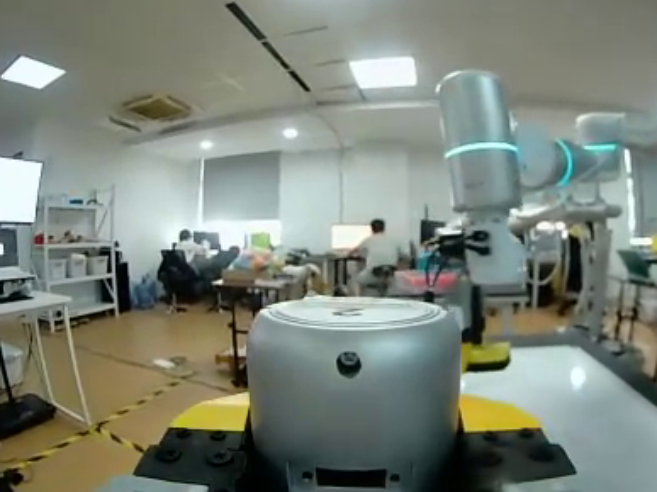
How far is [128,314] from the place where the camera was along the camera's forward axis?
13.916 ft

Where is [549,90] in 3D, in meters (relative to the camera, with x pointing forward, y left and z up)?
(3.138, -2.387, 1.727)

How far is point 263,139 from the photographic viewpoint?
5.018 m

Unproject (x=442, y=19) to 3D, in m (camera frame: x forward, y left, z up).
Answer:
(2.222, -0.819, 1.718)

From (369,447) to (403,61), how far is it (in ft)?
11.154

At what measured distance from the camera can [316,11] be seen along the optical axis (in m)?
2.182

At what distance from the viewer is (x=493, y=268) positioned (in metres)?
0.394

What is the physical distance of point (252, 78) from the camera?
10.861ft

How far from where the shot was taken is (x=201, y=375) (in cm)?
246.6

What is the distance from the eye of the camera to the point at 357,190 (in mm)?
5029

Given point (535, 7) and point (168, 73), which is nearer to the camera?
point (535, 7)

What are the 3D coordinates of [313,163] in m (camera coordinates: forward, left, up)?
(5.155, 0.233, 1.198)

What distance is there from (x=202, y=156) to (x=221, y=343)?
3.431 meters

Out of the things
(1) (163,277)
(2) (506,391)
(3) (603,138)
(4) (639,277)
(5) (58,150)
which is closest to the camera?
(2) (506,391)

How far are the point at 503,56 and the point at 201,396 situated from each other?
11.994 feet

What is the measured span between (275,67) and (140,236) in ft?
11.153

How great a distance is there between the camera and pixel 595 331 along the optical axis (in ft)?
6.084

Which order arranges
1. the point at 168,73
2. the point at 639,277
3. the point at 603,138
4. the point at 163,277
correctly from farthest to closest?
the point at 163,277
the point at 168,73
the point at 639,277
the point at 603,138

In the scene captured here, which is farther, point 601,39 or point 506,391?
point 601,39

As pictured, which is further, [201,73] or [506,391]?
[201,73]

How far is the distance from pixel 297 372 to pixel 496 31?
308.8 cm

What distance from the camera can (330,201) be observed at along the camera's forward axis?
510.4cm

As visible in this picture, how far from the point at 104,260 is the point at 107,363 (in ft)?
7.040
